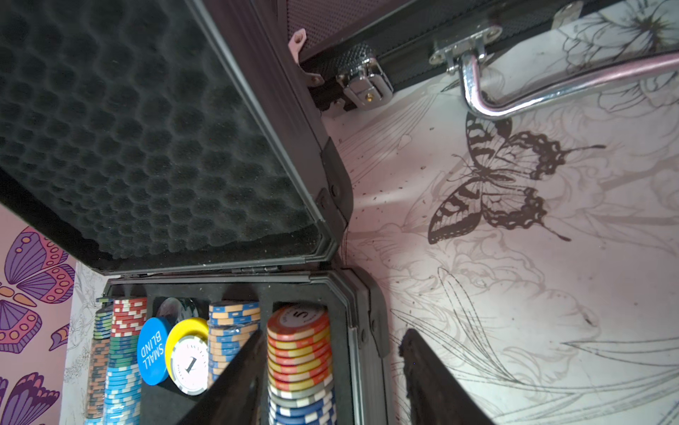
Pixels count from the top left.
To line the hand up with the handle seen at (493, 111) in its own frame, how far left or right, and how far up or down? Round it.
3 in to the right, 3 in up.
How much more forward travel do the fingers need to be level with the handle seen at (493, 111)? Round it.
3 in.
